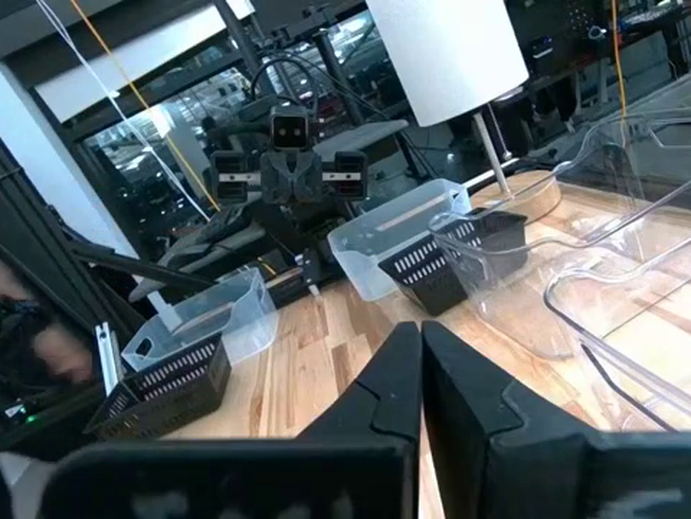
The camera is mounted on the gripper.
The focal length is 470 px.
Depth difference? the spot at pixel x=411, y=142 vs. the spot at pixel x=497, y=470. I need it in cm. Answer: 109.7cm
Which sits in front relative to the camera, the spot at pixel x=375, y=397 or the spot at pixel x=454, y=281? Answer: The spot at pixel x=375, y=397
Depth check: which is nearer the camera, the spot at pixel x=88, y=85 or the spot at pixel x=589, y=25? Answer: The spot at pixel x=589, y=25
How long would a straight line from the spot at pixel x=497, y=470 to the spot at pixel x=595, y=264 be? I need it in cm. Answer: 44.5cm
